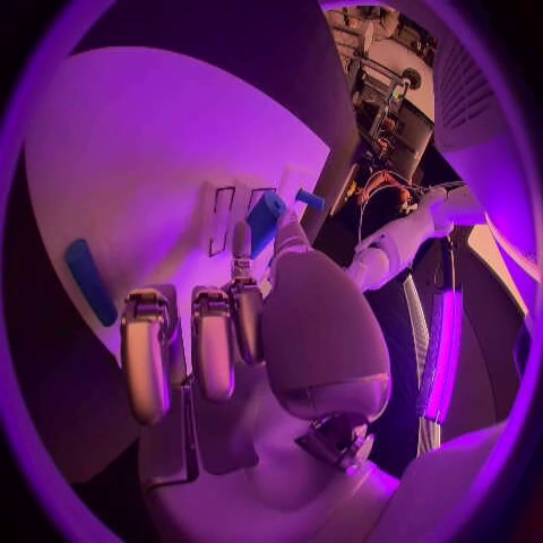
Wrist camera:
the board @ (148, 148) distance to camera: 6 centimeters
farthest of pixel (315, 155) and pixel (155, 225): Pixel (315, 155)
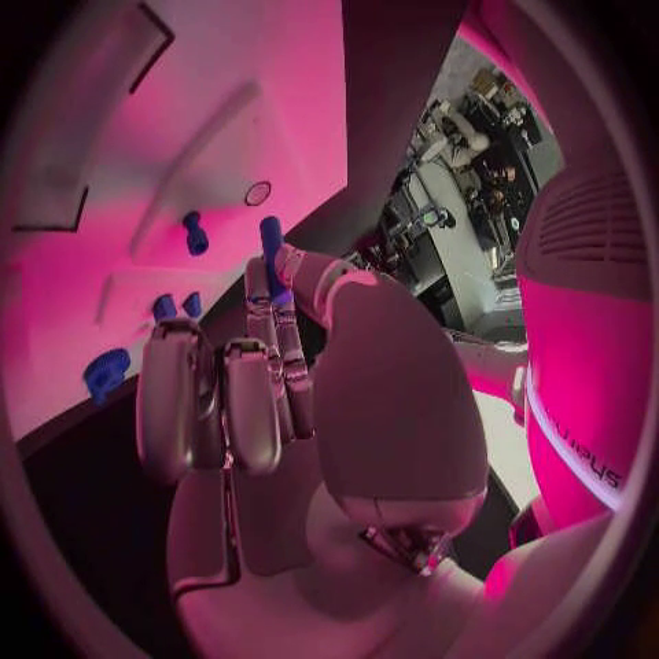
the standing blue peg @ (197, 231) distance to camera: 9 centimeters
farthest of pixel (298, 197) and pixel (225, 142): Pixel (298, 197)
